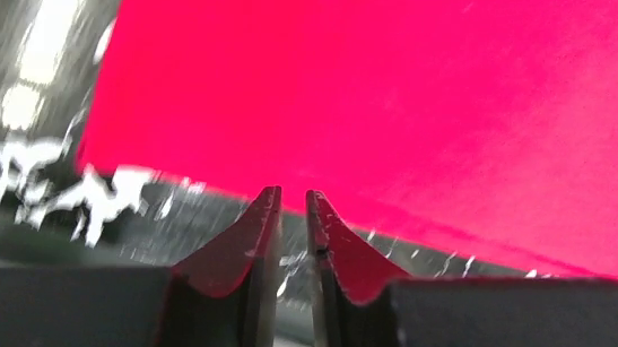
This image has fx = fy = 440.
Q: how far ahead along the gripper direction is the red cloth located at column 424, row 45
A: 2.5 in from the fingertips.
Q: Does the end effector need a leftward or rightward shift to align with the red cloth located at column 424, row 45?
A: Right, that's it.
